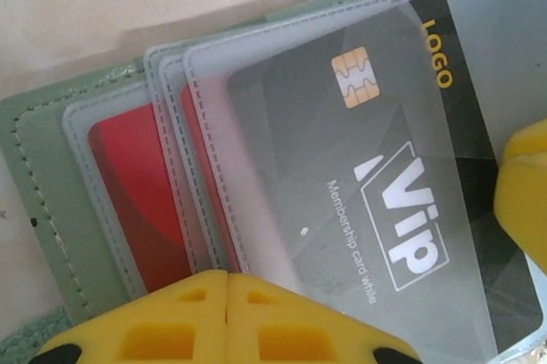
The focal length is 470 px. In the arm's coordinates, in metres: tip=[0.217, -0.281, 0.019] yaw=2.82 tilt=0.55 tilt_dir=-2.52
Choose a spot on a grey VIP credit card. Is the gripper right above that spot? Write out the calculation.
Grey VIP credit card: pixel (341, 117)
Spot straight below the gripper: (214, 283)
Error right in the picture ≈ 0.024 m
Error up in the picture ≈ 0.035 m
Picture right, in the arm's axes = (cos(yaw), sin(yaw)) = (cos(2.82), sin(2.82)) = (-0.949, 0.316)
Picture up, in the arm's axes = (-sin(yaw), cos(yaw)) = (-0.316, -0.949)
Move = error right * picture right + error up * picture up = 0.024 * (-0.949, 0.316) + 0.035 * (-0.316, -0.949) = (-0.034, -0.026) m
New position = tip + move = (0.217, -0.281) + (-0.034, -0.026) = (0.183, -0.307) m
Distance to move = sqrt((-0.034)^2 + (-0.026)^2) = 0.043 m
Lined up (within 0.02 m)? 0.043 >= 0.02, so no
